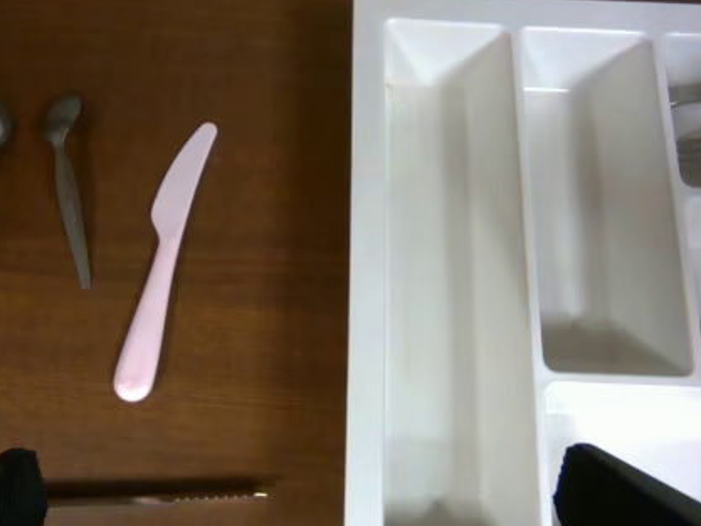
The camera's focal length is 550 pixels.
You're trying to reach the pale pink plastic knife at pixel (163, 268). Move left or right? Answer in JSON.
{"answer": "left"}
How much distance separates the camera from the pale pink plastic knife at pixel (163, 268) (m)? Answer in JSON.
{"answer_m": 0.317}
